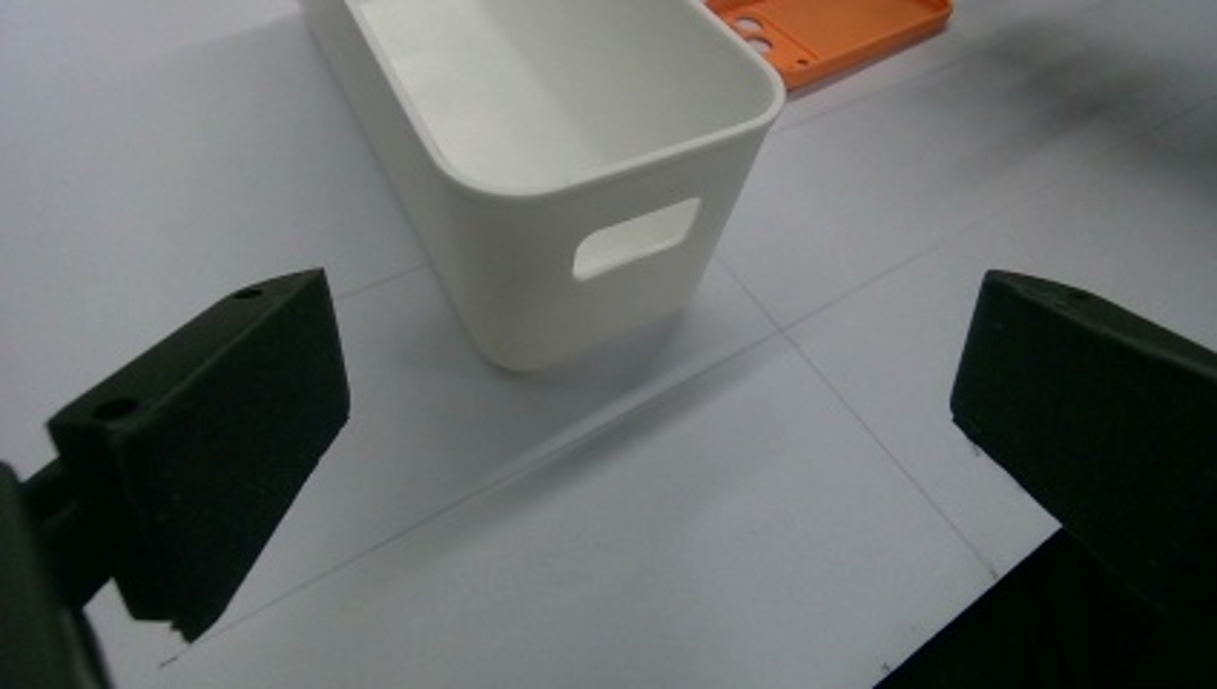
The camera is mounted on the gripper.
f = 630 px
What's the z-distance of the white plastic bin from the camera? Approximately 27.4 cm
